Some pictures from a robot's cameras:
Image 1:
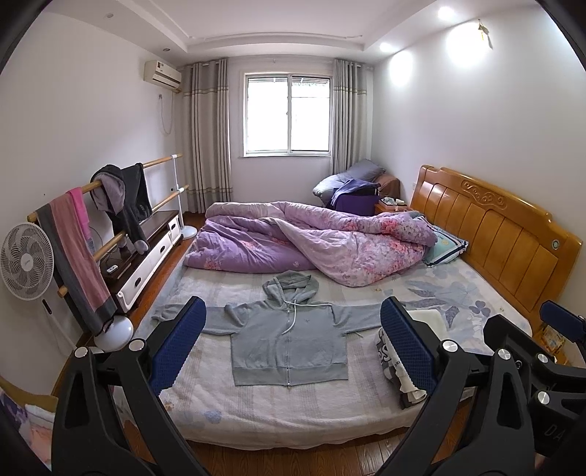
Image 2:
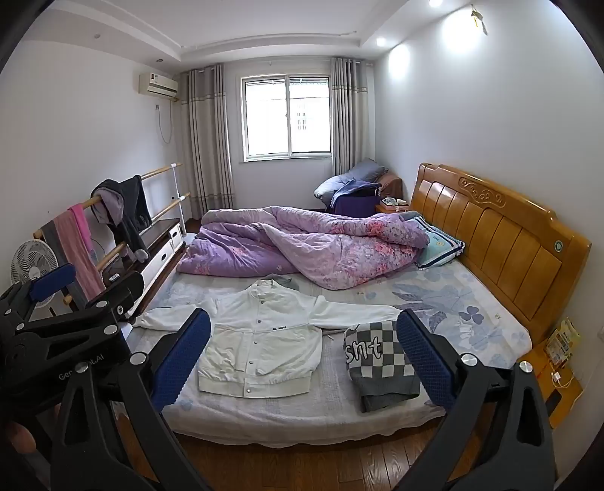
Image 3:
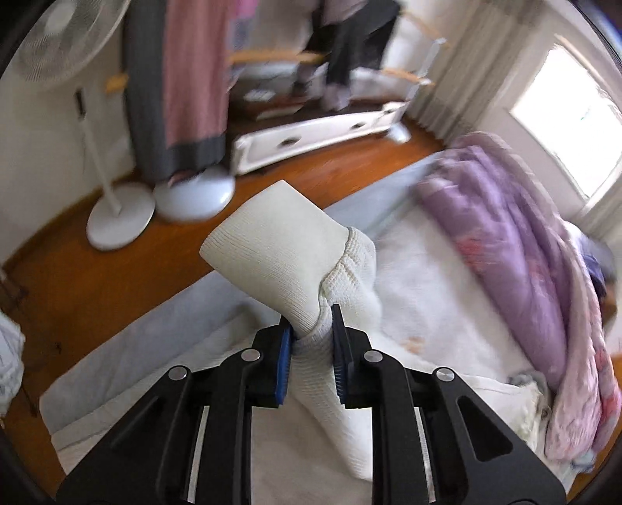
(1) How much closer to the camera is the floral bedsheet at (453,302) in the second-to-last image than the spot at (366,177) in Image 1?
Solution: 5.6 ft.
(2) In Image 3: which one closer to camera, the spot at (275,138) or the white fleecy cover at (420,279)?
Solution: The white fleecy cover at (420,279).
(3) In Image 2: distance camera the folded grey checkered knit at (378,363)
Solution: 2.3 ft.
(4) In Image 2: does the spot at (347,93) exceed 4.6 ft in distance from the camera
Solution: Yes.
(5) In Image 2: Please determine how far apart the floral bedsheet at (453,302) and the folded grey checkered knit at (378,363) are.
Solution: 2.1 ft.
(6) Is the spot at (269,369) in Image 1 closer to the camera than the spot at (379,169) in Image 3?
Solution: Yes.
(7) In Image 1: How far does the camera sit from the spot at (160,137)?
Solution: 7.7 ft.
